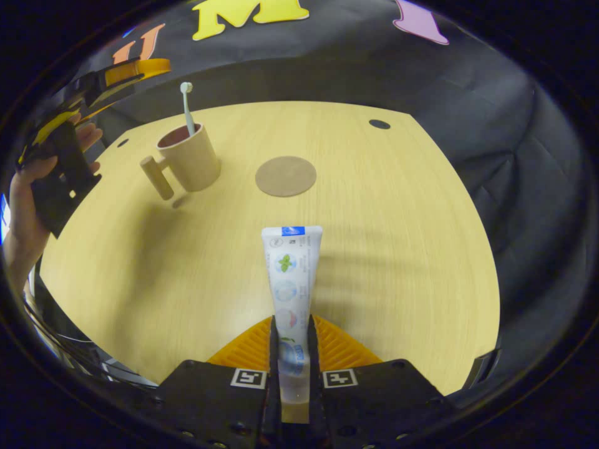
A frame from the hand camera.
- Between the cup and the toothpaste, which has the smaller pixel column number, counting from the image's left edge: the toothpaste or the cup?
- The cup.
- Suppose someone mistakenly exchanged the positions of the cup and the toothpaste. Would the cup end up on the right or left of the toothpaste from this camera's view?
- Right.
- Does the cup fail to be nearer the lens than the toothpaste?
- Yes.
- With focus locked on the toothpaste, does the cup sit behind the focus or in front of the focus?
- Behind the focus.
